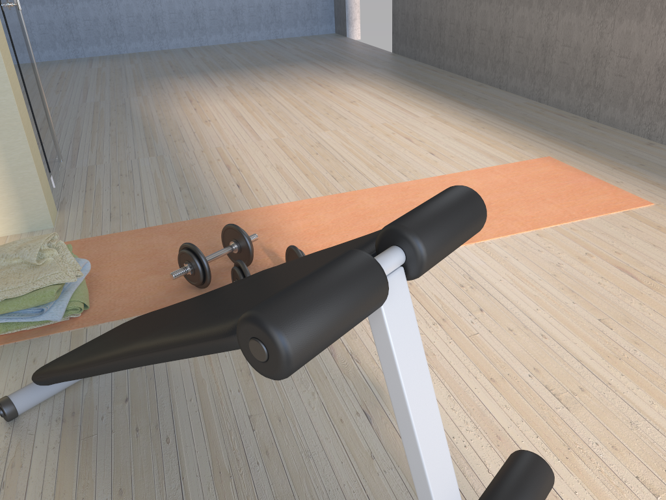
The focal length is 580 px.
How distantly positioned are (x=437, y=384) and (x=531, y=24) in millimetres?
3368

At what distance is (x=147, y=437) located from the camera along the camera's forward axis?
1.46 metres

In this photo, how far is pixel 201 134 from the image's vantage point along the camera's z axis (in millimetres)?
3844

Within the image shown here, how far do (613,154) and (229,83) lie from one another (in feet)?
11.2

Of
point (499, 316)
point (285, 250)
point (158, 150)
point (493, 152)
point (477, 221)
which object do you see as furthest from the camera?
point (158, 150)

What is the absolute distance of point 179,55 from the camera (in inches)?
269

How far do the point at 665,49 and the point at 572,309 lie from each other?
2.04 m

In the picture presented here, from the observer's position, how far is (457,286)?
2016 millimetres

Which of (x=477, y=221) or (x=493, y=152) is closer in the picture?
(x=477, y=221)

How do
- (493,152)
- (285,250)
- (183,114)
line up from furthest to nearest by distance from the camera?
(183,114) > (493,152) > (285,250)

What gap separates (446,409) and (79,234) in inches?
71.8

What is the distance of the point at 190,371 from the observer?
1.68 m

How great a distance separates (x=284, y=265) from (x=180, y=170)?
2331mm

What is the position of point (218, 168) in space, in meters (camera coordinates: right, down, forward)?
(-0.64, -0.46, 3.23)

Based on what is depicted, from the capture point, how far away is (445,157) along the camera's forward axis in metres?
3.21

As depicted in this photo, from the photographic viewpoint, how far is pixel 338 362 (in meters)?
1.68

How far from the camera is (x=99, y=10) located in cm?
688

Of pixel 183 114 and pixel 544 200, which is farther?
pixel 183 114

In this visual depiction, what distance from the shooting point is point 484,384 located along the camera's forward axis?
5.15 feet

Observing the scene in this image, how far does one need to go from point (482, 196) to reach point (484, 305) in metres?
0.93

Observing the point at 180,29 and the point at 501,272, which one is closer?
the point at 501,272

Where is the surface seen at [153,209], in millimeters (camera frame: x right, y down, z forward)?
(-859, -194, 2756)

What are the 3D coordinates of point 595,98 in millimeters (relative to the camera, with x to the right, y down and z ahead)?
(1657, -955, 3641)
